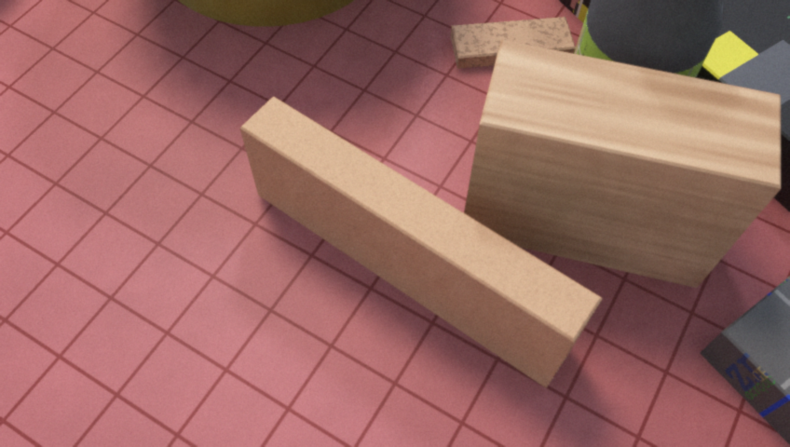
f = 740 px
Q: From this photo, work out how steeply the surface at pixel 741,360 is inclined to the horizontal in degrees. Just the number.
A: 90
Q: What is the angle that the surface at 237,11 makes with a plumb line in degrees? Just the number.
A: 14
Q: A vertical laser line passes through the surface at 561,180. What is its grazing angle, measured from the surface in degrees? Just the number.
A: 0
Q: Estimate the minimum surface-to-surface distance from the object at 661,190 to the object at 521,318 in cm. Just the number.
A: 1.7
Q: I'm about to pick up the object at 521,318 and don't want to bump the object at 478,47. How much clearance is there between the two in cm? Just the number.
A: 9.0
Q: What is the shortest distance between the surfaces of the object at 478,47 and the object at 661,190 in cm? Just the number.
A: 5.2
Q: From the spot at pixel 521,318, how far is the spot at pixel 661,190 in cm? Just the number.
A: 6.3
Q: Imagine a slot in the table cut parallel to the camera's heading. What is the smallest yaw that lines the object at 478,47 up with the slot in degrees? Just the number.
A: 82
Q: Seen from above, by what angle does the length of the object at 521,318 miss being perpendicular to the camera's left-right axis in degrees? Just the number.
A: 55
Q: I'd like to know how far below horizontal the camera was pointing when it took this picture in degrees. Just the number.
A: 60
